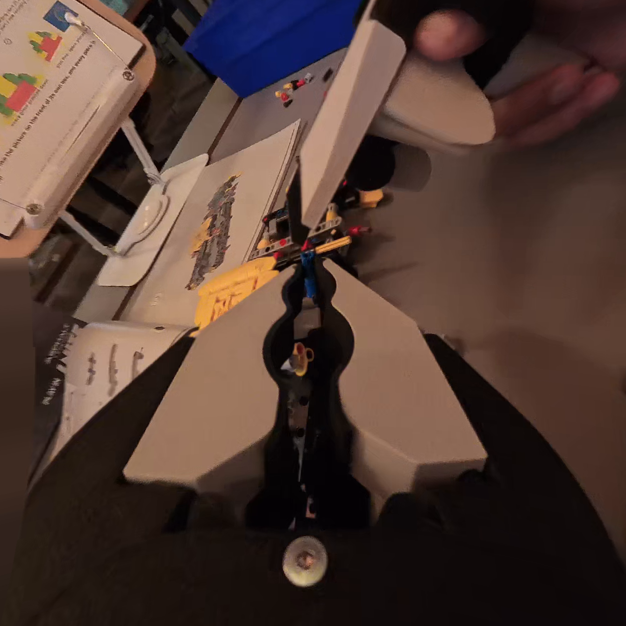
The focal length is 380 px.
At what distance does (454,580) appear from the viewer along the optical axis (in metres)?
0.05

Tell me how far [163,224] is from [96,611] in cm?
53.0

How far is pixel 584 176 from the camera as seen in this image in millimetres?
187

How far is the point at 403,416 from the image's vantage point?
0.07 metres

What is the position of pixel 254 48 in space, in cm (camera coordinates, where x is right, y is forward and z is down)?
(-7.6, 47.4, -34.3)

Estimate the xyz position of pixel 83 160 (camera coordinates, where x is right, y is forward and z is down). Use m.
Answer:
(-0.252, 0.408, -0.169)

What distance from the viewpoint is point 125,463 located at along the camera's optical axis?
67 millimetres

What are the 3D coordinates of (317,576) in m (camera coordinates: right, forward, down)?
(0.001, 0.054, 0.037)

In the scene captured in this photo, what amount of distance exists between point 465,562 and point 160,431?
54 millimetres

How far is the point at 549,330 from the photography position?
167mm

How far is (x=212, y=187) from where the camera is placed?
474 millimetres

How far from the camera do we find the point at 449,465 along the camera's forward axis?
67mm

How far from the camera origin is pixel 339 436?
7.6cm

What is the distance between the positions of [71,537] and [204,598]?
24mm

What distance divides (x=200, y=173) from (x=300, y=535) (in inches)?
21.60

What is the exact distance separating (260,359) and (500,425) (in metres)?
0.05

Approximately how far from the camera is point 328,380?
0.21 metres

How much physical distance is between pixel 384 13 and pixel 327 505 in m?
0.20
